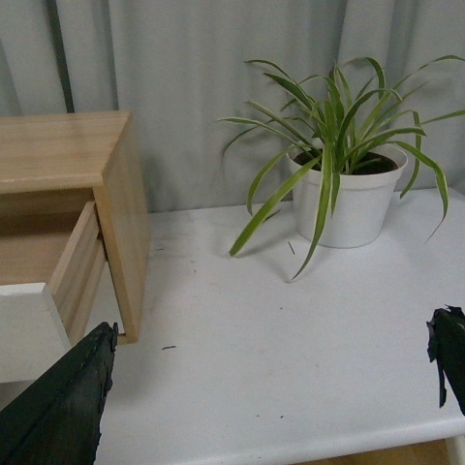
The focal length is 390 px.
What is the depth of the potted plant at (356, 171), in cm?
60.2
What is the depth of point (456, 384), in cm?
8.9
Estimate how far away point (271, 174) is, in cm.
67.7
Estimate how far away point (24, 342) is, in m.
0.22
